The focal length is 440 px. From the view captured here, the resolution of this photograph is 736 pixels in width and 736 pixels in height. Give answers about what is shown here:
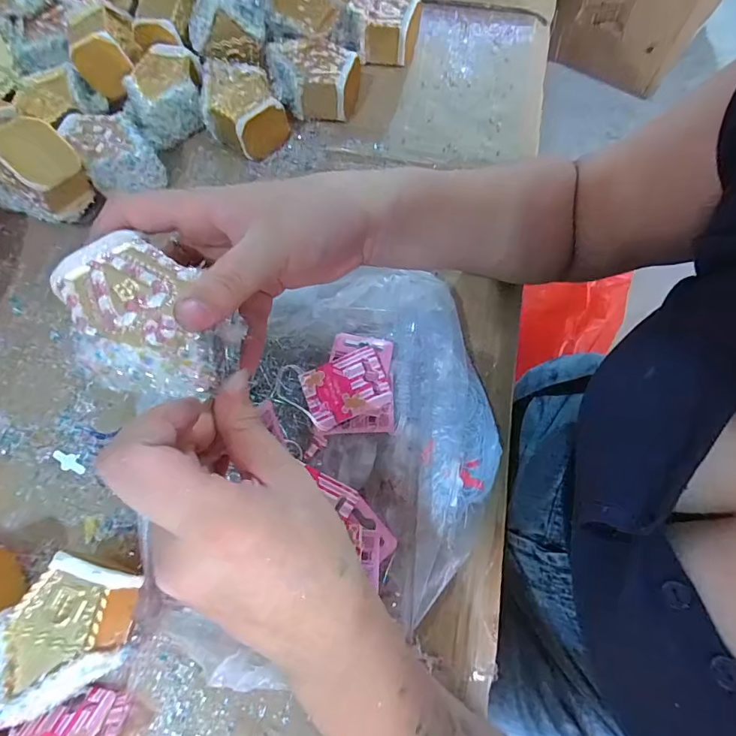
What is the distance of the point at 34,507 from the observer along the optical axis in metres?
0.324

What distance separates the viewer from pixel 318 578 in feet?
0.579

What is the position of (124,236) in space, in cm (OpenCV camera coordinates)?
(-11.8, -6.4, 21.4)

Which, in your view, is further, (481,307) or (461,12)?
(461,12)

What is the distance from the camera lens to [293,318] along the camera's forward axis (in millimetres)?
356

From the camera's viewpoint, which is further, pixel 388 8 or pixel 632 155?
pixel 388 8

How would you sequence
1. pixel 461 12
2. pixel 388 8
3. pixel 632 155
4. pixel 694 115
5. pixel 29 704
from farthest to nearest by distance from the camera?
pixel 461 12 > pixel 388 8 > pixel 632 155 > pixel 694 115 > pixel 29 704

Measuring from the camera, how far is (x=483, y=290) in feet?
1.246

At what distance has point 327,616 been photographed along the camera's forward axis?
178 millimetres

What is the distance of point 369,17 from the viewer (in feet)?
1.383

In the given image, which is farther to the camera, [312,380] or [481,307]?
[481,307]

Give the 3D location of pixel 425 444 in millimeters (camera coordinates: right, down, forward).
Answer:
(41, 56, 318)

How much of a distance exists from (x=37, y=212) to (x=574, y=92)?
5.024 feet

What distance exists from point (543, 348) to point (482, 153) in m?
0.655

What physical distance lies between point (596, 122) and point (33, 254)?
1.514 metres

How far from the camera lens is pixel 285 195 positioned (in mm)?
220

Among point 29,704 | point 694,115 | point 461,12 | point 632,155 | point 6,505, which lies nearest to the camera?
point 29,704

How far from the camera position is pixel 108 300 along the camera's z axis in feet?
0.663

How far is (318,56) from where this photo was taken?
0.408 metres

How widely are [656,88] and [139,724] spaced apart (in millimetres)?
1906

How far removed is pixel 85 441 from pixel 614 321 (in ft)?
3.208

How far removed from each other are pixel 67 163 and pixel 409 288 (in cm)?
28.7

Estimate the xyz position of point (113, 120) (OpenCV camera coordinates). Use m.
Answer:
(-0.222, -0.216, 0.385)
